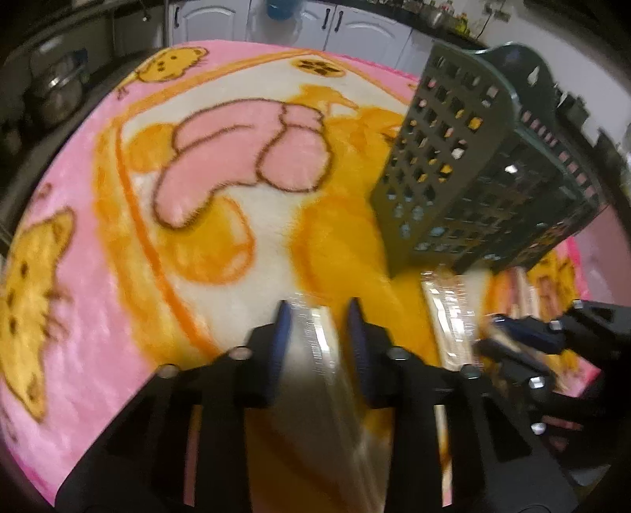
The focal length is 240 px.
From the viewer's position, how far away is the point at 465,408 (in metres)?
0.05

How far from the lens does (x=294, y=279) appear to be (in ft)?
0.42

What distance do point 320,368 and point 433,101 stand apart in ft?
0.47

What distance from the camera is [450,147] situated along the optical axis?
0.09 metres

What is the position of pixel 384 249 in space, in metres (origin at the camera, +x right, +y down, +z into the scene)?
(0.044, -0.001, 0.152)

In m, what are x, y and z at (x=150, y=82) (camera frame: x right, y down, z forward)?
(-0.233, -0.237, 0.219)

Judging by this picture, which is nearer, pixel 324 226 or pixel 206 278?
pixel 206 278

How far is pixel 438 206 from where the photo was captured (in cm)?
10.0

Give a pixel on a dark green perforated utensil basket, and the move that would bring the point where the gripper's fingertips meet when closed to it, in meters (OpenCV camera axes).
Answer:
[485,157], offset (0.063, -0.069, -0.062)

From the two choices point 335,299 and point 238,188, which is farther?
point 238,188

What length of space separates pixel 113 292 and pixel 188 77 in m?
0.30

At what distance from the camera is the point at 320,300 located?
0.417 ft

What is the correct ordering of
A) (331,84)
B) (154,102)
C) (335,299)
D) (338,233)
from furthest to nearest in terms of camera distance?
(331,84) > (154,102) > (338,233) > (335,299)

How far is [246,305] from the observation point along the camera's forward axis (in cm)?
11.7

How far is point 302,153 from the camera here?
0.18m

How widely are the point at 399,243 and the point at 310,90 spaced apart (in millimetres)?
230

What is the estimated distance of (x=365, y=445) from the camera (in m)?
0.09

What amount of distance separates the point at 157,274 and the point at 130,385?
64 mm
